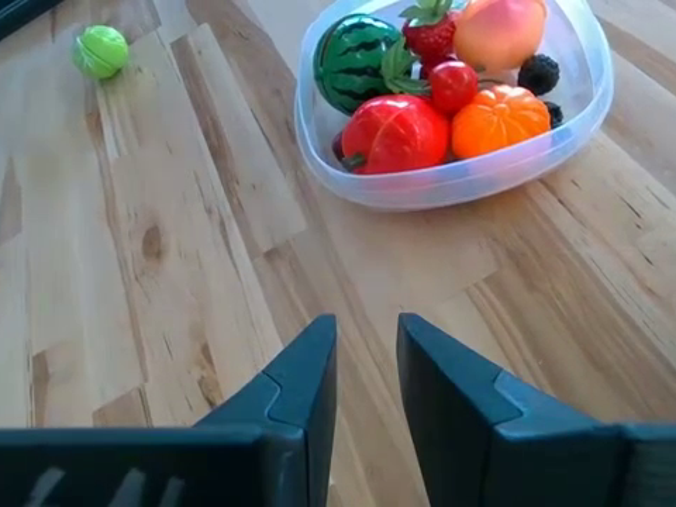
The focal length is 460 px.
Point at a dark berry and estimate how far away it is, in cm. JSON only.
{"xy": [540, 71], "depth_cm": 27.6}
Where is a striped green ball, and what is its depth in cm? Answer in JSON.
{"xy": [355, 41], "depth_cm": 28.6}
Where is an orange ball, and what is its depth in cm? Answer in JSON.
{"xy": [506, 117], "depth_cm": 25.4}
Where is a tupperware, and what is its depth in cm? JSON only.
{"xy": [465, 180], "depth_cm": 24.9}
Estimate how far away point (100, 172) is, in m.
0.406
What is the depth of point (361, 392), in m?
0.245
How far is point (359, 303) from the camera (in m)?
0.267
